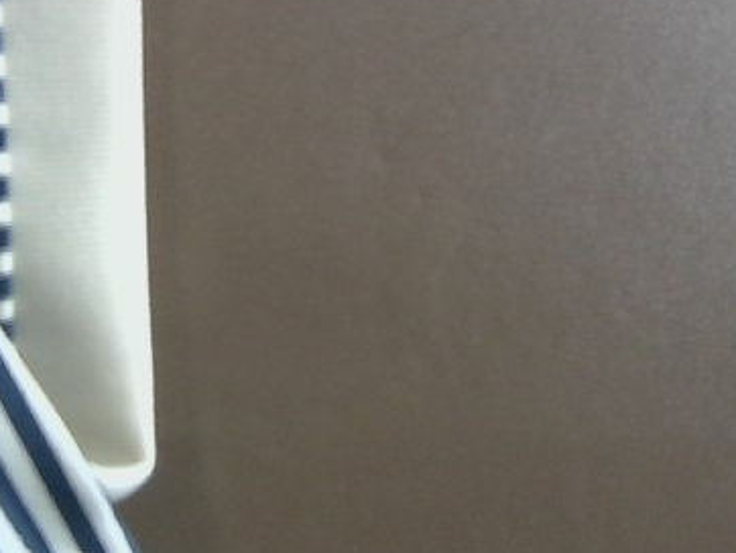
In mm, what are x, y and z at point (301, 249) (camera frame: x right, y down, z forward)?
(-13, -5, 181)

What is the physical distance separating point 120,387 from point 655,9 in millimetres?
137

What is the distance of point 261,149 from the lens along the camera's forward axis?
0.174m

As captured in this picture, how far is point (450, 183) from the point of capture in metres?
0.191

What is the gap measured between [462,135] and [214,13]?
0.056 meters

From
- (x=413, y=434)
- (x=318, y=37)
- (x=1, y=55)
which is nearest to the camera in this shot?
(x=1, y=55)

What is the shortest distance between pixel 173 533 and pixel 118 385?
1.23 inches

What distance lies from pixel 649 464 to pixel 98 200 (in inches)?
5.46

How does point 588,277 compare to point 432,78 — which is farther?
point 588,277

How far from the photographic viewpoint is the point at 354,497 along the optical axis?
19.5 cm

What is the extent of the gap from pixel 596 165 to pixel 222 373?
0.091 meters

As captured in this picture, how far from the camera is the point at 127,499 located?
0.174 meters

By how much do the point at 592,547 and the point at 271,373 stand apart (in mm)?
89

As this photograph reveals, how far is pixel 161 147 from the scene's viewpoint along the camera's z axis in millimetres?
166

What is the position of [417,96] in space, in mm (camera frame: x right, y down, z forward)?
(10, -36, 185)

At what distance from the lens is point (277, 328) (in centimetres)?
18.2

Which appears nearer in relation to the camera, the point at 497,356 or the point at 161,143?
the point at 161,143

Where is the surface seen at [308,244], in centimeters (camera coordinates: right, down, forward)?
(-1.2, -0.6, 18.1)

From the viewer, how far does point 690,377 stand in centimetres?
22.4

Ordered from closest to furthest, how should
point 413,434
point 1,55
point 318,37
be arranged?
point 1,55 → point 318,37 → point 413,434

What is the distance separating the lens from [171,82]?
165 mm

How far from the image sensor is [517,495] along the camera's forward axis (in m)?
0.210

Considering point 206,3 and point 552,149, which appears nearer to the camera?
point 206,3
